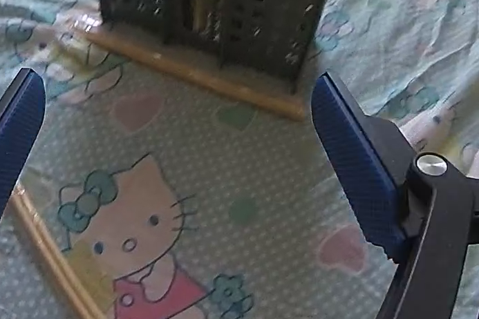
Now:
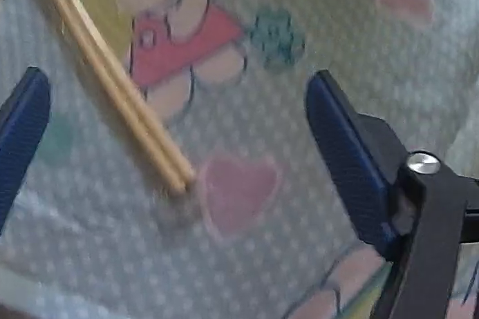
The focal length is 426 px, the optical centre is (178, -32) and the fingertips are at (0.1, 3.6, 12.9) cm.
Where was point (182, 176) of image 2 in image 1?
out of view
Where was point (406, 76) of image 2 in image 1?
[336, 316]
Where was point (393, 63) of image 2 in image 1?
[326, 307]
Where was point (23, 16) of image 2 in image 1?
[21, 271]
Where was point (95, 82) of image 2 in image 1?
out of view
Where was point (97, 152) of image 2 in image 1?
out of view
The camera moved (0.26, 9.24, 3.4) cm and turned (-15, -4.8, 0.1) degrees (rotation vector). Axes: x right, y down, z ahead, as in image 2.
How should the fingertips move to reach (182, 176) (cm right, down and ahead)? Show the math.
Match in image 1: out of view, so can't triangulate
Depth by eye ≈ 13.4 cm
Right of the camera ≈ 0.1 cm
Down from the camera ≈ 7.2 cm
From the fingertips = (right, down, depth) - fingertips = (0.1, 7.2, 13.4) - (0.1, 3.6, 12.9) = (0.0, 3.6, 0.5) cm
Between the fingers? no
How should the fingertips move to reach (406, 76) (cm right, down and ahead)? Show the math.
Match in image 1: (336, 316)
Lens distortion: too large to triangulate
Depth by eye ≈ 15.6 cm
Right of the camera ≈ 9.6 cm
Down from the camera ≈ 4.5 cm
From the fingertips = (right, down, depth) - fingertips = (9.6, 4.5, 15.6) - (0.1, 3.6, 12.9) = (9.5, 0.9, 2.7) cm
Between the fingers? no
